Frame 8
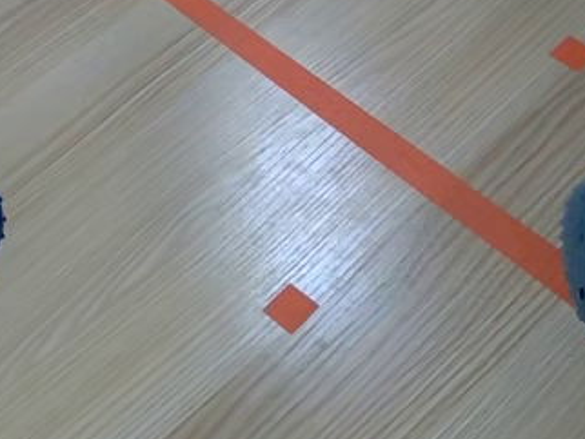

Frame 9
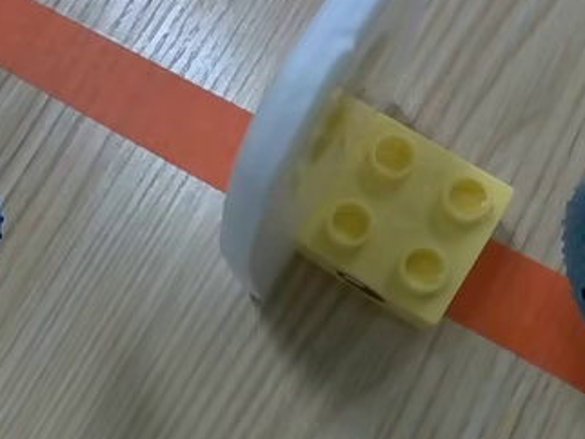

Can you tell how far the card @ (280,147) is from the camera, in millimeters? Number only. 95
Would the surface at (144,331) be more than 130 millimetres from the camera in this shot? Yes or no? yes
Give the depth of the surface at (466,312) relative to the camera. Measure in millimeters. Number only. 161
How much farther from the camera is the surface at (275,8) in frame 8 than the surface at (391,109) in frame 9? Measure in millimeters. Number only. 291
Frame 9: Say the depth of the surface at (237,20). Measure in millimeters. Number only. 180
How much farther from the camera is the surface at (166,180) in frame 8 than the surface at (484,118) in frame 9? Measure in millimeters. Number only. 237
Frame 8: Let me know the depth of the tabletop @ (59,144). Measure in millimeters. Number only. 432
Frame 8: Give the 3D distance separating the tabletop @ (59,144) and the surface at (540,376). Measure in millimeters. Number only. 297
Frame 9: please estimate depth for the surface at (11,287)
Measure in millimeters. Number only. 170
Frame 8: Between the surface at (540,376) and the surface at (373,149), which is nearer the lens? surface at (540,376)
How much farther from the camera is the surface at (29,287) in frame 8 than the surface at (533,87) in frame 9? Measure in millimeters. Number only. 214
